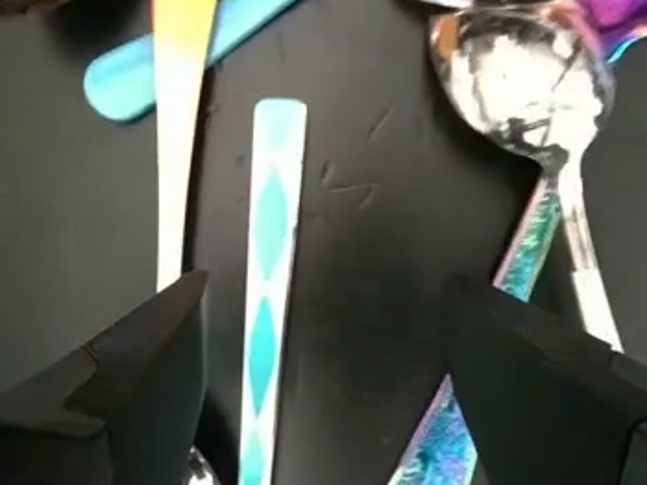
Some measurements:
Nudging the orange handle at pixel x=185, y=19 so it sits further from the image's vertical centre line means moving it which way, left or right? Left
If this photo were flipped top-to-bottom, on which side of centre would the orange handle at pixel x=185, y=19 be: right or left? Left
